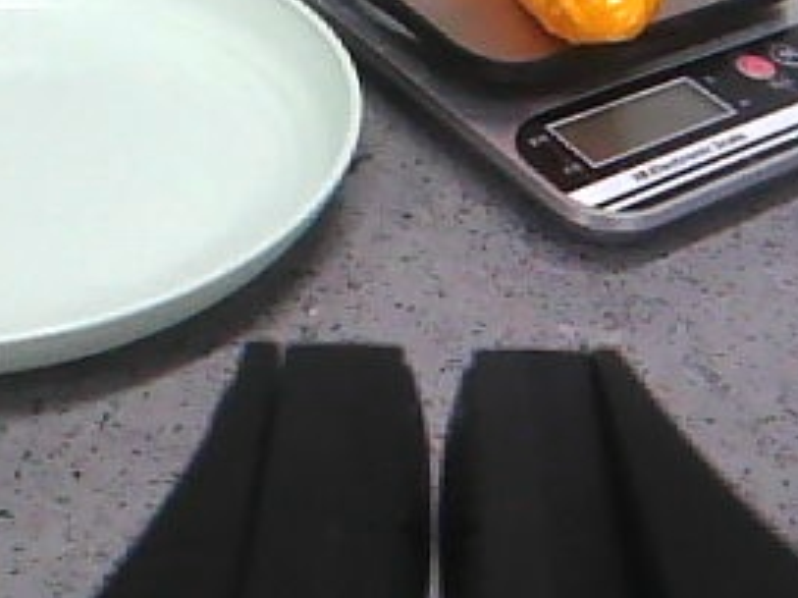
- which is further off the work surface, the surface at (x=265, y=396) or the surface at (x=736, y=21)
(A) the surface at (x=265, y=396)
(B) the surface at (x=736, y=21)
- A
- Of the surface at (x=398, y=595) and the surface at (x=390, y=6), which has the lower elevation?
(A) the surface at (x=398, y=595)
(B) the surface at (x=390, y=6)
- B
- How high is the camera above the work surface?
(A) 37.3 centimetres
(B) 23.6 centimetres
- B
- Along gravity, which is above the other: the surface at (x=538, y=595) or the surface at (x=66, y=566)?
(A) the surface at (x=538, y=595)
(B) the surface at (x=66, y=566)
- A
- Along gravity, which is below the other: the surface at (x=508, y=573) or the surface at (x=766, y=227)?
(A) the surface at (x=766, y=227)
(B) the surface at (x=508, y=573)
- A
